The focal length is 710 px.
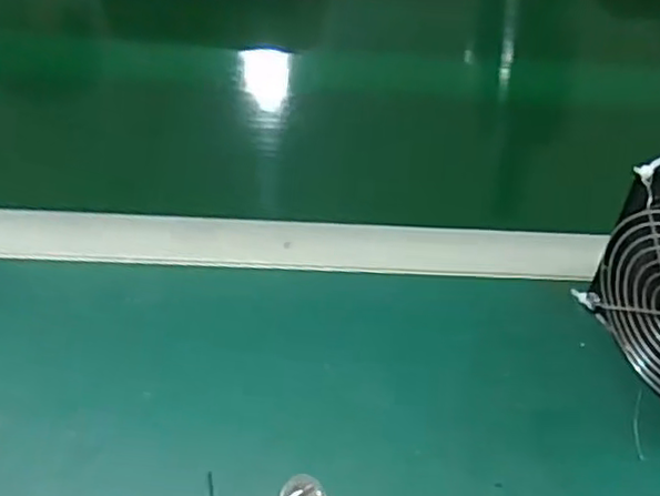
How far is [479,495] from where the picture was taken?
358 millimetres

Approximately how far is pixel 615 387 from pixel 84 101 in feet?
4.42

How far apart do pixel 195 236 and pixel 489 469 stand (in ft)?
0.81

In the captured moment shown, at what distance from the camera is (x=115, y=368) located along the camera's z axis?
428 mm

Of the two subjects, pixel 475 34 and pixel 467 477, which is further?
pixel 475 34

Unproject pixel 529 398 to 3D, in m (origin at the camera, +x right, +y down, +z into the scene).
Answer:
(0.117, 0.088, 0.396)

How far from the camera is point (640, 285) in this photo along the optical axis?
378 mm

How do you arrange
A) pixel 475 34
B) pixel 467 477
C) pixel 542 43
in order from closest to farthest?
pixel 467 477
pixel 542 43
pixel 475 34

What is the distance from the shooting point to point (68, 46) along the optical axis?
1.45 metres

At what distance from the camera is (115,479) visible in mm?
378

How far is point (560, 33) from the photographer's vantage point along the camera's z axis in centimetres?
94.2

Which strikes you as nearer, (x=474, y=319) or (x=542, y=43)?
(x=474, y=319)

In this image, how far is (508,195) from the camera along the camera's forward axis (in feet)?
3.32

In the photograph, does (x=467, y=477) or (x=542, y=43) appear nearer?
(x=467, y=477)

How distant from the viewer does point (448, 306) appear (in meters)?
0.45

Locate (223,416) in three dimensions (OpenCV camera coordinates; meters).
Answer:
(-0.059, 0.097, 0.404)

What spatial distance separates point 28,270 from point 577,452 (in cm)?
35.6

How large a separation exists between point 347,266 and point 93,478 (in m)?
0.20

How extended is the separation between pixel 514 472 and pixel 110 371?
0.787 feet

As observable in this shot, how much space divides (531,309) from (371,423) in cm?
12.8

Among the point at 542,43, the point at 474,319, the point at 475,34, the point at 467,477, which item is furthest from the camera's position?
the point at 475,34

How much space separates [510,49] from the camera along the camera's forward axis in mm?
905

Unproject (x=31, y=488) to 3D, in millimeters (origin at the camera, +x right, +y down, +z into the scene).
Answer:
(-152, 125, 374)
